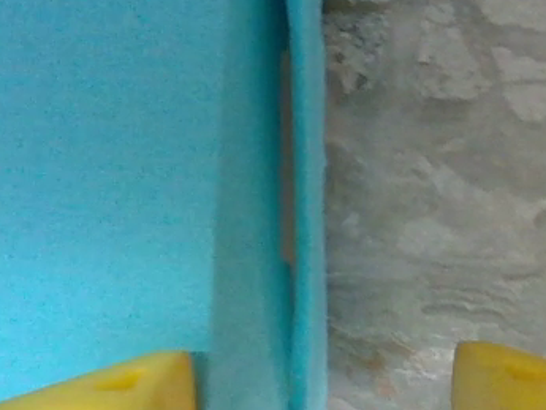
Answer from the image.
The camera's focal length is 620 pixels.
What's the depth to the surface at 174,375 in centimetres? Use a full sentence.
The surface at 174,375 is at a depth of 8.5 centimetres.

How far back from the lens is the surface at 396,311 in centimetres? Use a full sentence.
Relative to the camera, the surface at 396,311 sits at a depth of 13.9 centimetres.

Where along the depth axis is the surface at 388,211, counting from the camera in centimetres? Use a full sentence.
The distance between the lens and the surface at 388,211 is 13.4 centimetres.

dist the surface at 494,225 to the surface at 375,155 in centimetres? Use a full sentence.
Measured point to point, the surface at 494,225 and the surface at 375,155 are 2.9 centimetres apart.

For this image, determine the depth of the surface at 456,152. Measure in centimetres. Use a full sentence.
The surface at 456,152 appears at a camera distance of 12.6 centimetres.

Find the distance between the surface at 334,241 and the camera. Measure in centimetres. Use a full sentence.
In this image, the depth of the surface at 334,241 is roughly 14.0 centimetres.

